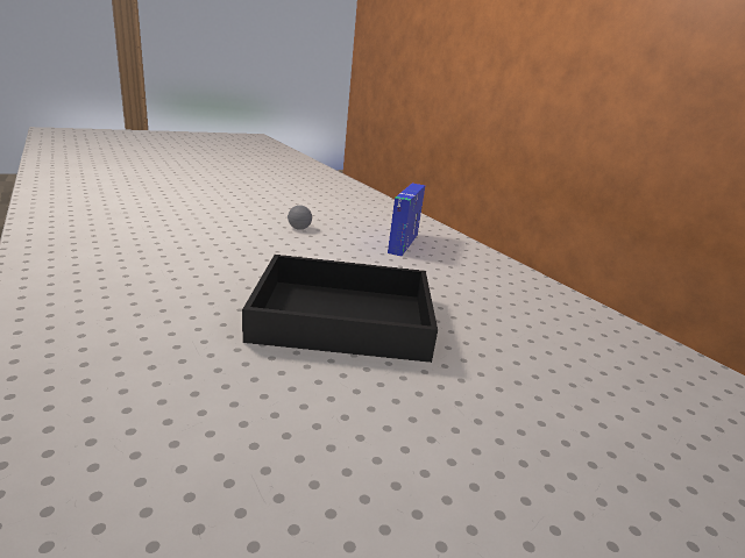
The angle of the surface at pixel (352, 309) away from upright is 90 degrees.
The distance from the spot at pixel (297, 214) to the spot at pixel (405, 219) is 19.2 centimetres.
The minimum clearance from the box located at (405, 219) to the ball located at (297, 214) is 14.9 centimetres.
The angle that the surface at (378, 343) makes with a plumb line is 0 degrees.
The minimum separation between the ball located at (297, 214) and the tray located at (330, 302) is 20.2 centimetres.
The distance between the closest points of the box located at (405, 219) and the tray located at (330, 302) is 14.4 centimetres.
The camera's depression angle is 24 degrees.
